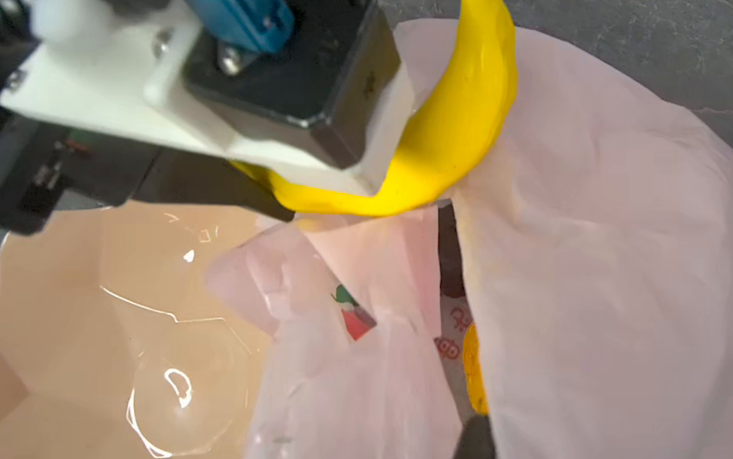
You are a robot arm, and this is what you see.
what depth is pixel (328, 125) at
3.3 inches
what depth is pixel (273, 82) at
3.4 inches
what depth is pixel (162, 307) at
15.9 inches
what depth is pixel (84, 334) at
15.9 inches
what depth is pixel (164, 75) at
3.6 inches
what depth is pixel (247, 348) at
15.5 inches
